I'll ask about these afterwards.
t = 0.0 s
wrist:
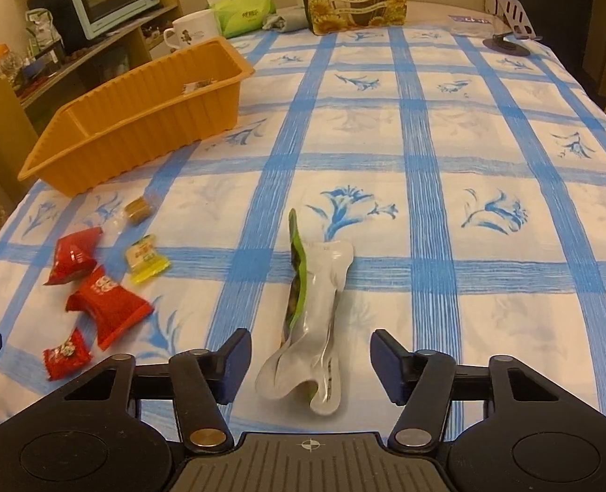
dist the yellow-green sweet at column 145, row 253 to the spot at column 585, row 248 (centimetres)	33.0
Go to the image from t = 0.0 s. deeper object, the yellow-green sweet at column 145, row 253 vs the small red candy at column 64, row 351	yellow-green sweet
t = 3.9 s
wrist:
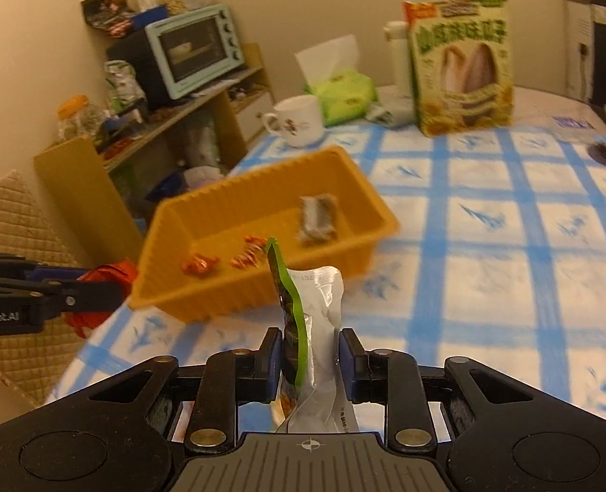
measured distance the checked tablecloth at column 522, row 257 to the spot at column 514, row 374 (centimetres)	14.2
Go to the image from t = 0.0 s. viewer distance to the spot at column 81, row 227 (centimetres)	30.1
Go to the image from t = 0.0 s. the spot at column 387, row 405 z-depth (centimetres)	16.2
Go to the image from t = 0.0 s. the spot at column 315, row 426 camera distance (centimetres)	16.1
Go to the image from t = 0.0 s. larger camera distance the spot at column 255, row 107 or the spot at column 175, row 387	spot at column 255, row 107
